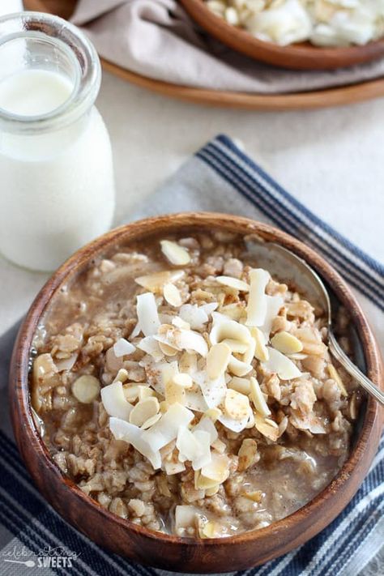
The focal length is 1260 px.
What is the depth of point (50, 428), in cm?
50.2
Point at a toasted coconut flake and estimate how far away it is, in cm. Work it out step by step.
Position in the image: (257, 297)
Endpoints: (254, 325), (260, 268)
Size in the image = sqrt((260 - 254)**2 + (325 - 268)**2) = 57 px
Actual size ~ 2.3 cm
Depth = focal length * actual size / size in the image = 1260 * 2.3 / 57 = 50.8 cm
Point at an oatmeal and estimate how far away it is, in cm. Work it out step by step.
Position in the image: (191, 387)
Endpoints: (48, 312), (339, 467)
Size in the image = sqrt((339 - 48)**2 + (467 - 312)**2) = 330 px
Actual size ~ 13.0 cm
Depth = focal length * actual size / size in the image = 1260 * 13.0 / 330 = 49.6 cm
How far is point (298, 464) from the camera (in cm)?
49.3
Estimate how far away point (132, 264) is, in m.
0.539
